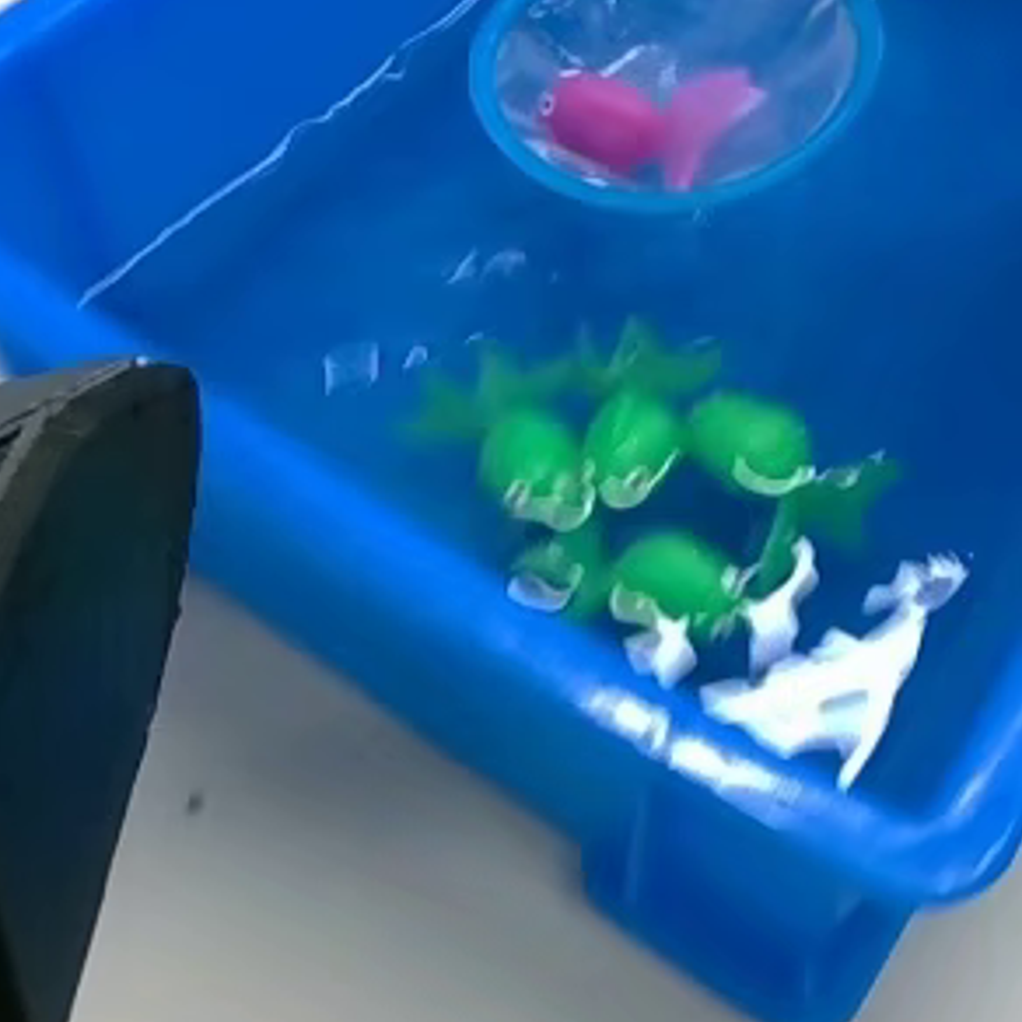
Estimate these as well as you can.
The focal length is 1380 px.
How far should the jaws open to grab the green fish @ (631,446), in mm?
15
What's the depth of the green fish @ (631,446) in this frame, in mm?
239
